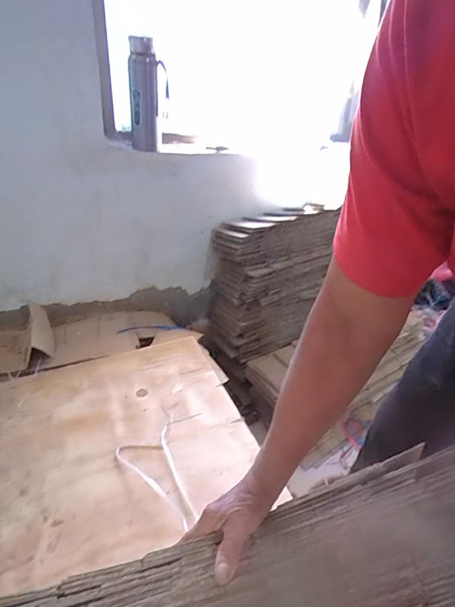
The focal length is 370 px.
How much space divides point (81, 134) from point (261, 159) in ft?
1.90

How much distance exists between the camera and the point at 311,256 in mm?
1212

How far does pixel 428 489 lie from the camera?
1.541 feet

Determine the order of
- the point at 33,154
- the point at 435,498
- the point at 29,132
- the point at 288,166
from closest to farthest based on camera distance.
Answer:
the point at 435,498
the point at 29,132
the point at 33,154
the point at 288,166

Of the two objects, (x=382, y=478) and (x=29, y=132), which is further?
(x=29, y=132)

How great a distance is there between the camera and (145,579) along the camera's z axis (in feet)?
1.26

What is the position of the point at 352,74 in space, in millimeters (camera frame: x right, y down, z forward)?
(415, -760, 1221)

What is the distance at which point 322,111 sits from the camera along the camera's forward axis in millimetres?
1241

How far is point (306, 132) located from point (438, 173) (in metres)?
1.16

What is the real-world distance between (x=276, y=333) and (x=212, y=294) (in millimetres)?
273

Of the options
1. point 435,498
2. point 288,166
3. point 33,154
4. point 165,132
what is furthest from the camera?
point 288,166

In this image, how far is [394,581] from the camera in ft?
1.27

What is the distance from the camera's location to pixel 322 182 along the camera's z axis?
52.42 inches

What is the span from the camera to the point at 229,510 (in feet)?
1.39

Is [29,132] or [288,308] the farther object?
[288,308]

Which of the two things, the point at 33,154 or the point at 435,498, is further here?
the point at 33,154

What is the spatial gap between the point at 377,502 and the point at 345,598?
119 millimetres

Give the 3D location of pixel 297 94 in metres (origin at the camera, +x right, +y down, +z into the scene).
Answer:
(0.227, -0.676, 1.193)

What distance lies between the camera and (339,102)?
1253mm

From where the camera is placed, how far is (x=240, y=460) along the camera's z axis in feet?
2.35

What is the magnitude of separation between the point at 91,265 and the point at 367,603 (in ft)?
3.15

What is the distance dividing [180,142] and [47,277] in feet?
1.75

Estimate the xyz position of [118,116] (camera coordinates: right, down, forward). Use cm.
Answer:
(-31.2, -53.3, 105.2)
